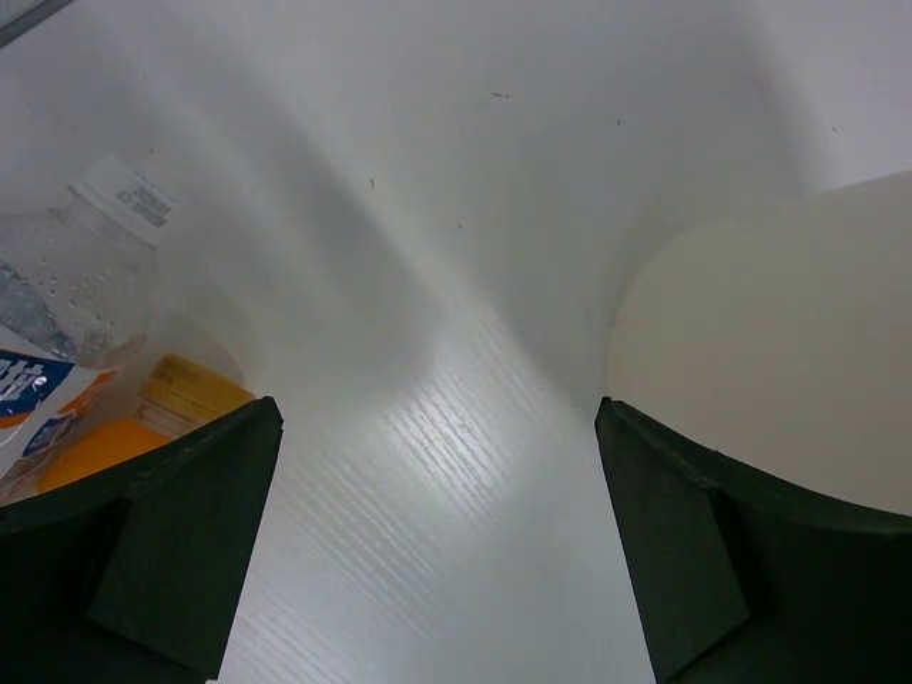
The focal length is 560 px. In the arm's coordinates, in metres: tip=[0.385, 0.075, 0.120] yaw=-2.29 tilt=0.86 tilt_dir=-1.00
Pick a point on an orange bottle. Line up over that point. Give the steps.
Orange bottle: pixel (185, 395)
Where the gripper would land: (370, 372)
Gap right in the image ≈ -0.072 m
Gap up in the image ≈ -0.002 m
Image right, in the arm's axes = (cos(yaw), sin(yaw)) = (cos(-2.29), sin(-2.29)) = (-0.659, -0.752)
Image up, in the arm's axes = (-sin(yaw), cos(yaw)) = (0.752, -0.659)
Move = gap right × image right + gap up × image up = -0.072 × (-0.659, -0.752) + (-0.002) × (0.752, -0.659) = (0.046, 0.055) m
New position = tip + move = (0.385, 0.075) + (0.046, 0.055) = (0.431, 0.130) m
Distance to move = √(0.046² + 0.055²) = 0.072 m
Lined up to begin with (within 0.02 m)? 0.072 ≥ 0.02, so no
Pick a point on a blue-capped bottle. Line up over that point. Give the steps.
Blue-capped bottle: pixel (77, 264)
Where the gripper would land: (370, 372)
Gap right in the image ≈ -0.099 m
Gap up in the image ≈ 0.043 m
Image right, in the arm's axes = (cos(yaw), sin(yaw)) = (cos(-2.29), sin(-2.29)) = (-0.659, -0.752)
Image up, in the arm's axes = (-sin(yaw), cos(yaw)) = (0.752, -0.659)
Move = gap right × image right + gap up × image up = -0.099 × (-0.659, -0.752) + 0.043 × (0.752, -0.659) = (0.098, 0.046) m
New position = tip + move = (0.385, 0.075) + (0.098, 0.046) = (0.483, 0.121) m
Distance to move = √(0.098² + 0.046²) = 0.108 m
Lined up to begin with (within 0.02 m)? 0.108 ≥ 0.02, so no
